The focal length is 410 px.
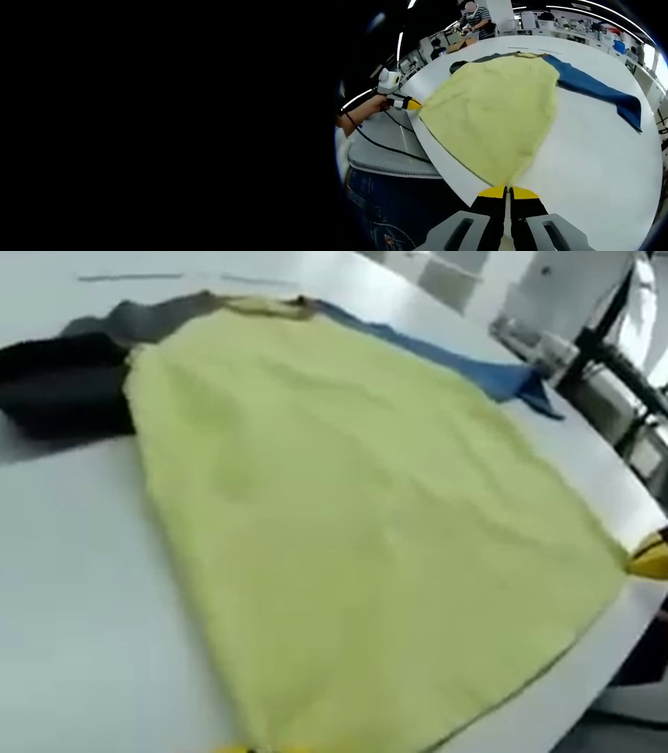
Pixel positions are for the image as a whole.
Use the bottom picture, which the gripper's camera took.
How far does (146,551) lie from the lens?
0.153 meters

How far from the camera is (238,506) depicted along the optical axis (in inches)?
7.16

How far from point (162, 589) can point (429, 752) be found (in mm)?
121

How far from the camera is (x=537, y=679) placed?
0.179 meters

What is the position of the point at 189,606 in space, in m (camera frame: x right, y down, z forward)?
(-0.053, 0.038, 0.143)

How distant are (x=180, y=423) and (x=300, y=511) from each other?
0.078 meters

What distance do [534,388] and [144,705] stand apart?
601 millimetres

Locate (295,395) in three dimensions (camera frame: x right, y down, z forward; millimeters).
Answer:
(-23, -70, 265)

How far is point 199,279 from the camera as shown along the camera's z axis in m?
0.453

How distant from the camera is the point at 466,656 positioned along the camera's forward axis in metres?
0.170

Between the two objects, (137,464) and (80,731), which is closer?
(80,731)

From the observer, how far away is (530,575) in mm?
232

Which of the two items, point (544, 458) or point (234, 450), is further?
point (544, 458)

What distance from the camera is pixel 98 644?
0.390 ft

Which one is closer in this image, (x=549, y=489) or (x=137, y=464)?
(x=137, y=464)

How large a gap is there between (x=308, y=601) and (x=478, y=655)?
3.33 inches

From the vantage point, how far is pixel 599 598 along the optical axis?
252mm

